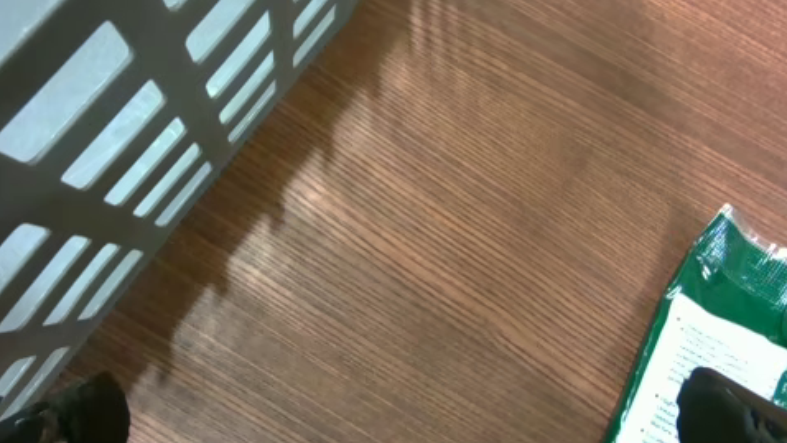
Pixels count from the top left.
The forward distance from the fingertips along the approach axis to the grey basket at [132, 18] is 1.4 inches.
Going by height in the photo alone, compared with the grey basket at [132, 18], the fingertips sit lower.
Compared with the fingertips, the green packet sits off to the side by 6.0 inches right.
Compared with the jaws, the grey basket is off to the left.
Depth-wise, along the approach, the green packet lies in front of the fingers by 4.6 inches.
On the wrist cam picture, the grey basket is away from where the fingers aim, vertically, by 2.4 inches up.
